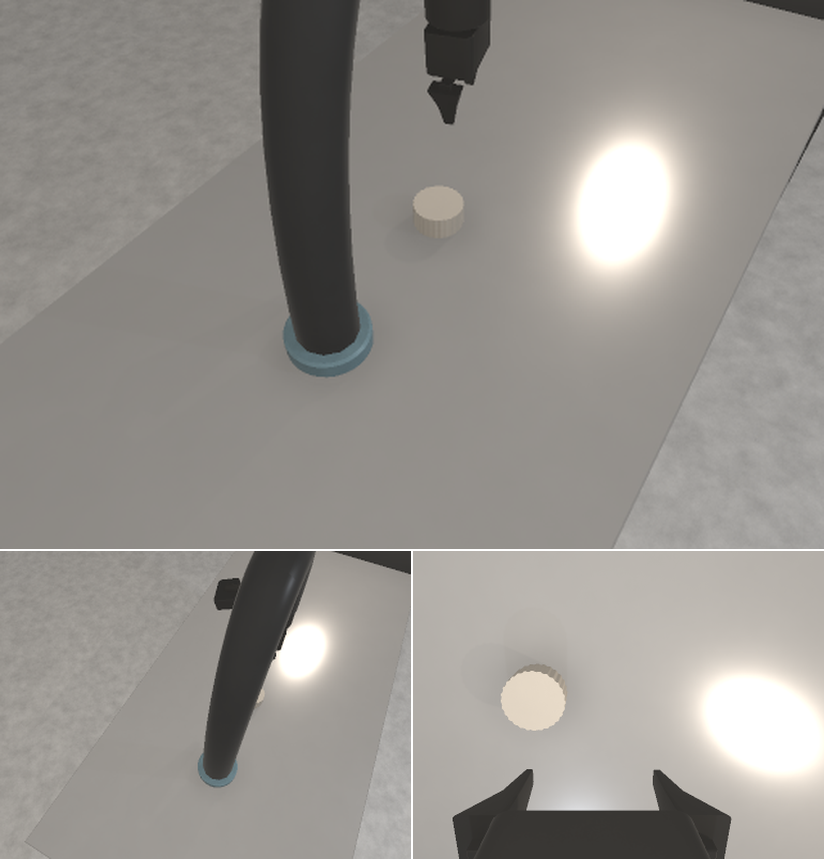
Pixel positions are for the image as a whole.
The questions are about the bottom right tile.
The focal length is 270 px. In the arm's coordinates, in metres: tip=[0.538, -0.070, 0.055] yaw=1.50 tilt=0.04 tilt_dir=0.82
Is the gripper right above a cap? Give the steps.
Cap: at (534, 696)
Where the gripper would land: (589, 698)
Error right in the image ≈ -0.051 m
Error up in the image ≈ 0.011 m
Image right, in the arm's axes = (cos(yaw), sin(yaw)) = (cos(1.50), sin(1.50)) = (0.071, 0.997)
Image up, in the arm's axes = (-sin(yaw), cos(yaw)) = (-0.997, 0.071)
Move = error right × image right + error up × image up = -0.051 × (0.071, 0.997) + 0.011 × (-0.997, 0.071) = (-0.015, -0.050) m
Target = tip + move = (0.538, -0.070) + (-0.015, -0.050) = (0.523, -0.120) m
Length of the move = √((-0.015)² + (-0.050)²) = 0.052 m
Lined up (within 0.02 m)? 0.052 ≥ 0.02, so no
